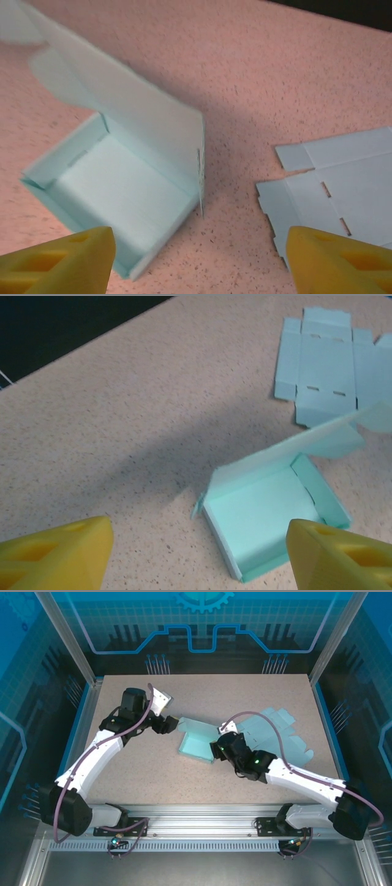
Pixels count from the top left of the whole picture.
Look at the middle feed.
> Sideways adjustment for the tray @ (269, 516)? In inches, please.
3.7 inches to the right
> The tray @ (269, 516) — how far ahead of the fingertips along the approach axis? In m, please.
approximately 0.173 metres
